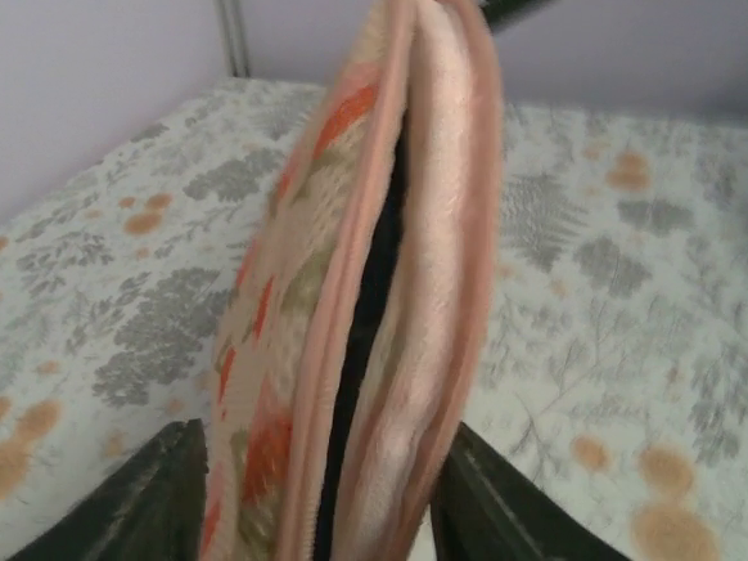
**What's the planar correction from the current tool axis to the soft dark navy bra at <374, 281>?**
Right 1.0 centimetres; up 2.4 centimetres.

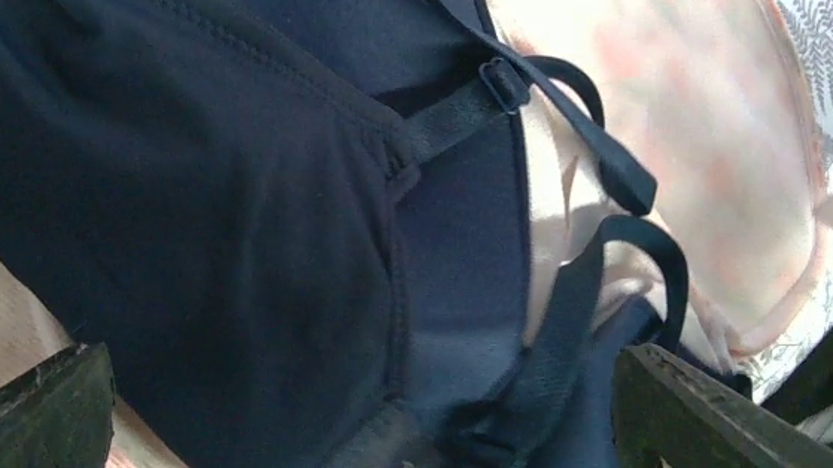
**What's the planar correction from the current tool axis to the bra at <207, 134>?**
Left 3.1 centimetres; up 1.9 centimetres.

